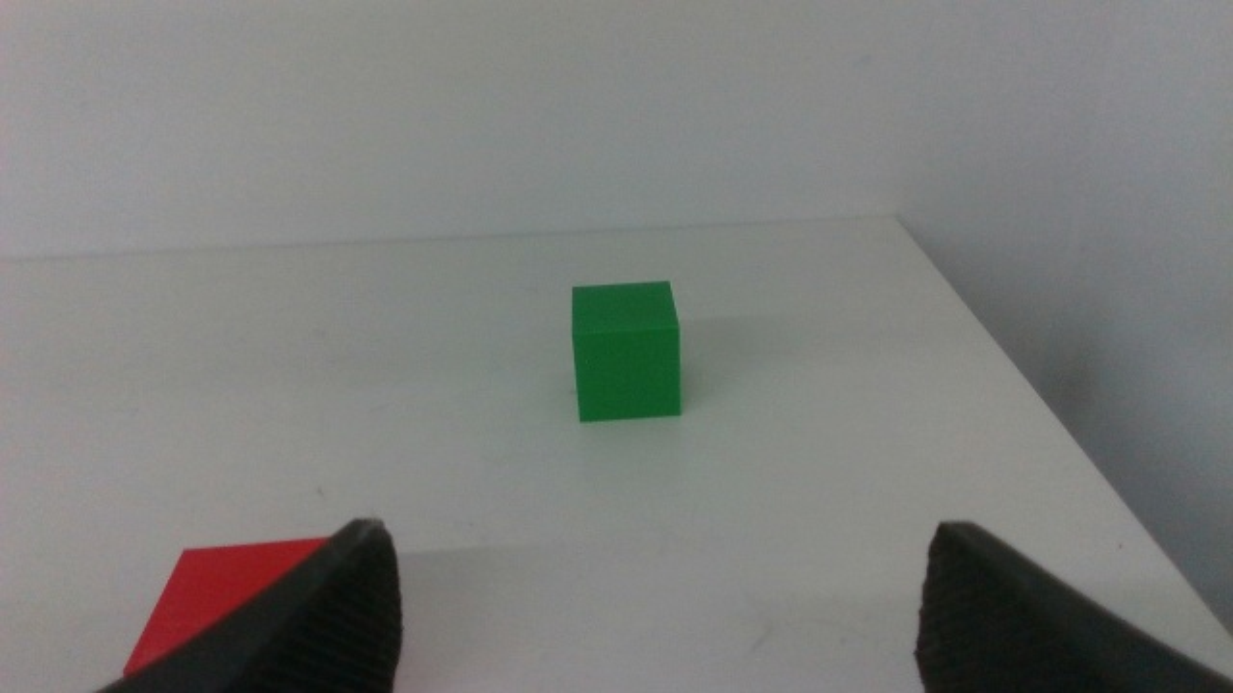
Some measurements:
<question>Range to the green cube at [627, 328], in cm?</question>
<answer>40.3 cm</answer>
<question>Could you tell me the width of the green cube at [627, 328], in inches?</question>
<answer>1.9 in</answer>
